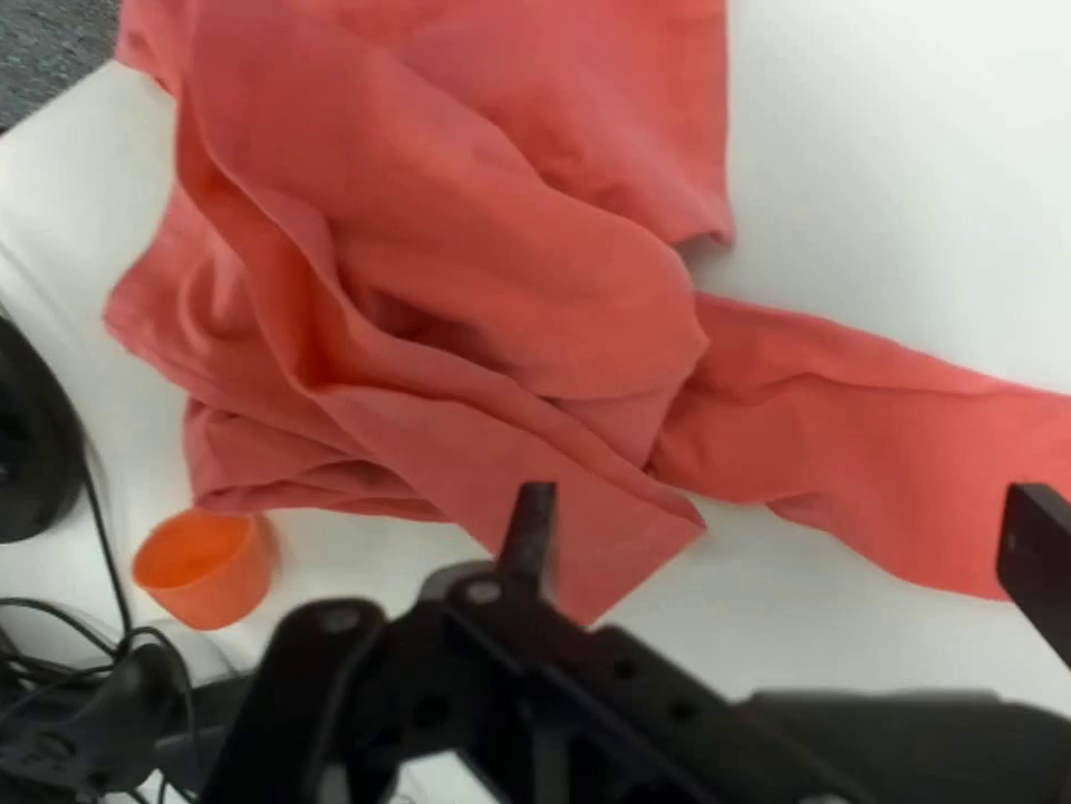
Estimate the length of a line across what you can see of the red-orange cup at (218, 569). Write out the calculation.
Physical size ≈ 6.5 cm
Endpoints: (164, 521), (258, 604)
Apparent size = √((258 - 164)² + (604 - 521)²) = 125 px
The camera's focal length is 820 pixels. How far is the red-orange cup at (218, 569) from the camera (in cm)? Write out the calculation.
Distance from the camera = focal length · physical size / apparent size = 820 · 6.5 / 125 = 42.6 cm
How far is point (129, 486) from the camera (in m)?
0.44
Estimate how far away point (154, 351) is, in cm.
26.2
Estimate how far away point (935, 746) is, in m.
0.09
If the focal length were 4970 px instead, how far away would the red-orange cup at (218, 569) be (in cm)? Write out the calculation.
Distance from the camera = focal length · physical size / apparent size = 4970 · 6.5 / 125 = 258.4 cm
